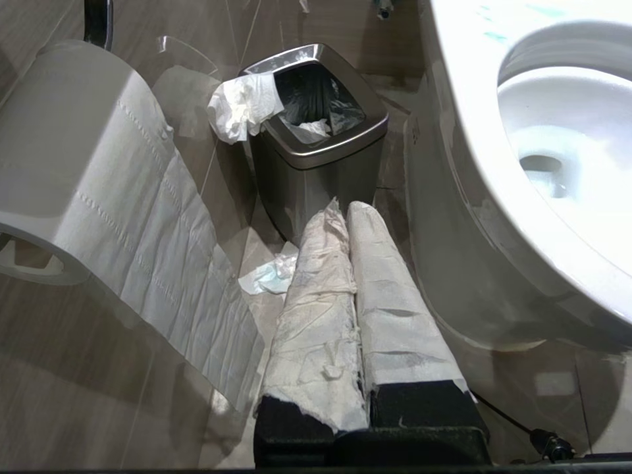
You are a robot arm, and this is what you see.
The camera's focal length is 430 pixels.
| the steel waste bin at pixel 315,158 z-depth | 24.6 inches |
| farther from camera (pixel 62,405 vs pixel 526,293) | Pixel 526,293 |
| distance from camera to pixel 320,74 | 28.9 inches |
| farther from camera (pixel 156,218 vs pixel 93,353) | Pixel 93,353 |
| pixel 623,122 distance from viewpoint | 23.8 inches |
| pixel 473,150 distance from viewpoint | 17.5 inches |
